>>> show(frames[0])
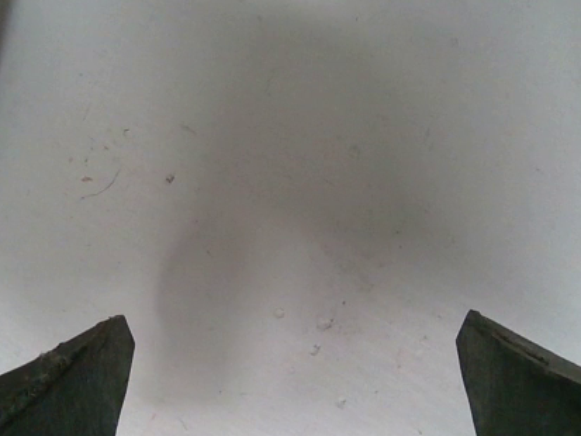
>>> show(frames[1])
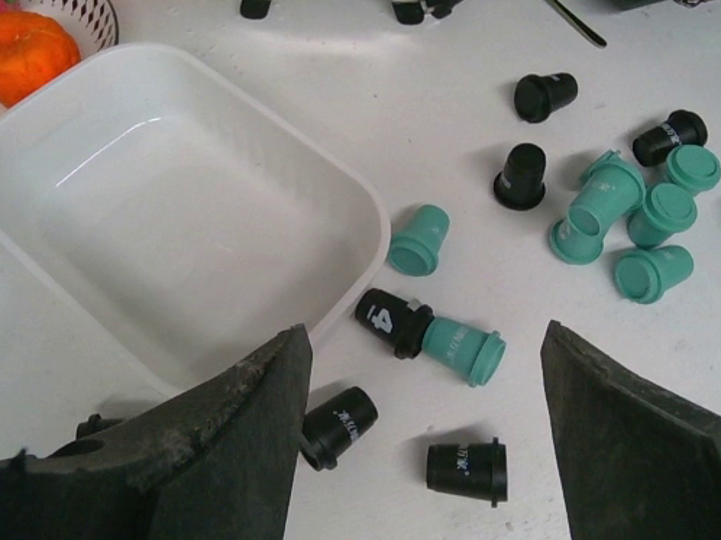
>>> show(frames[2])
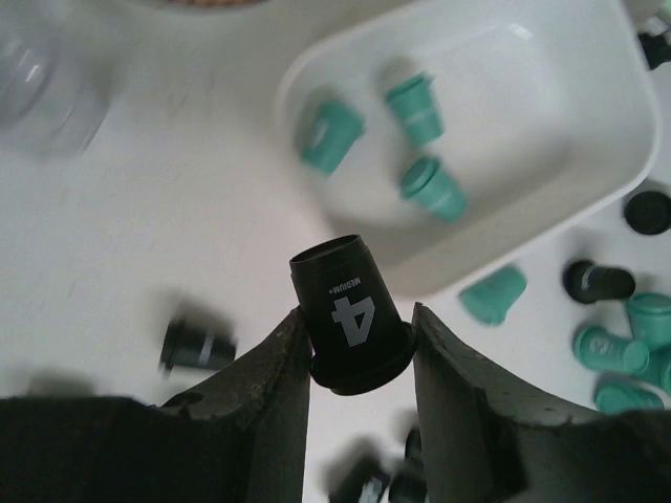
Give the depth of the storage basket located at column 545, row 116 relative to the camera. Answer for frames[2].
32.5 centimetres
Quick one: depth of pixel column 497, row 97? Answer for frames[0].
17.9 centimetres
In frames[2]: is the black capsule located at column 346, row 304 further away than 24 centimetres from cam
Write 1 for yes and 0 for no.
0
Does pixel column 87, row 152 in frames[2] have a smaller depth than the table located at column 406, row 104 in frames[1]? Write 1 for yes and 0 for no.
1
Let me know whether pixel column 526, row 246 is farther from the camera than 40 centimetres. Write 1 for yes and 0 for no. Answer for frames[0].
0
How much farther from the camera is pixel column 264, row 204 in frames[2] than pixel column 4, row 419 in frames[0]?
20.7 centimetres
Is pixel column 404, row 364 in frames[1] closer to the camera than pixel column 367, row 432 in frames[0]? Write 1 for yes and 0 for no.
0
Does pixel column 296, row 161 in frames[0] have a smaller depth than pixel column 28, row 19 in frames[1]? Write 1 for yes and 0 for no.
1
